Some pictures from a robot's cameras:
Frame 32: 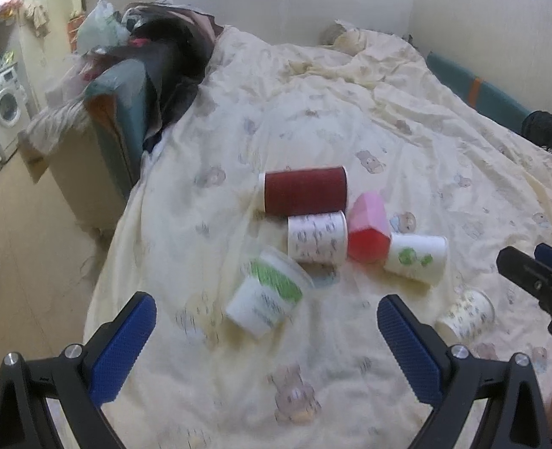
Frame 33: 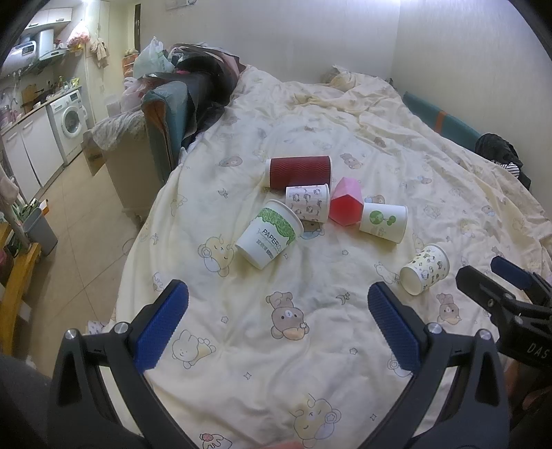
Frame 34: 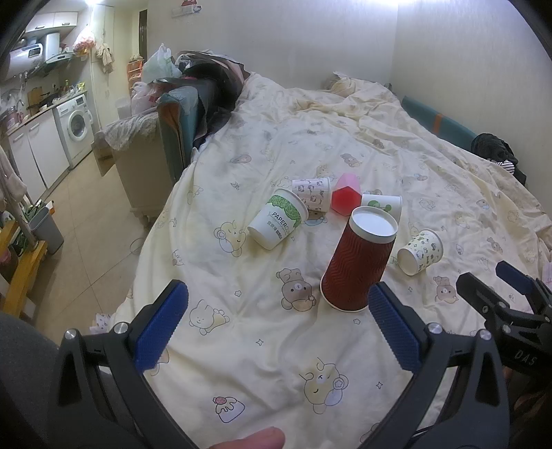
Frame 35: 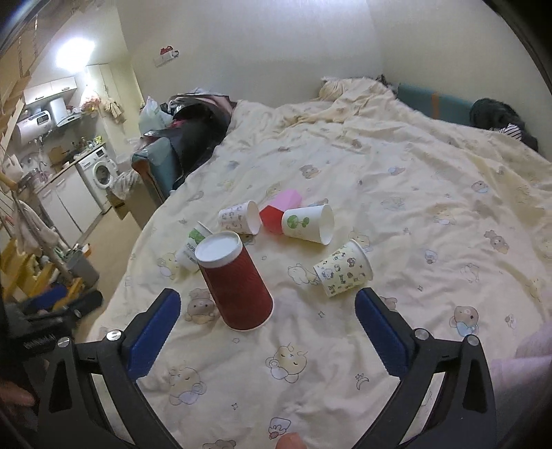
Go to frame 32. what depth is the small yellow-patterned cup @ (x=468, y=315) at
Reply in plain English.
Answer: From the look of it, the small yellow-patterned cup @ (x=468, y=315) is 24.6 cm from the camera.
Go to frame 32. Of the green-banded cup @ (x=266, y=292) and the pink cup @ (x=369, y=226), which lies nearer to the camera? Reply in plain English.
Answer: In the comparison between the green-banded cup @ (x=266, y=292) and the pink cup @ (x=369, y=226), the closer to the camera is the green-banded cup.
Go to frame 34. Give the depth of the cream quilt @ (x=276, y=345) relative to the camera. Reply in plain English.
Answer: Seen from the camera, the cream quilt @ (x=276, y=345) lies at a depth of 21.2 cm.
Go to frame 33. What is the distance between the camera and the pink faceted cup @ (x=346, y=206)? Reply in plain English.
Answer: The pink faceted cup @ (x=346, y=206) sits 36.4 cm from the camera.
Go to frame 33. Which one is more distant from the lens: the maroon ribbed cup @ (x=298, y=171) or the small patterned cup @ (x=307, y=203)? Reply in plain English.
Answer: Measured from the camera, the farther of the maroon ribbed cup @ (x=298, y=171) and the small patterned cup @ (x=307, y=203) is the maroon ribbed cup.
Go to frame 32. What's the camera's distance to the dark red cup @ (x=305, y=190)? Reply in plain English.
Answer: Relative to the camera, the dark red cup @ (x=305, y=190) sits at a depth of 36.3 cm.
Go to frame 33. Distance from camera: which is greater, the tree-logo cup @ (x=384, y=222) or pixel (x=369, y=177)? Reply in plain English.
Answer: For the tree-logo cup @ (x=384, y=222) versus pixel (x=369, y=177), the deeper object is pixel (x=369, y=177).
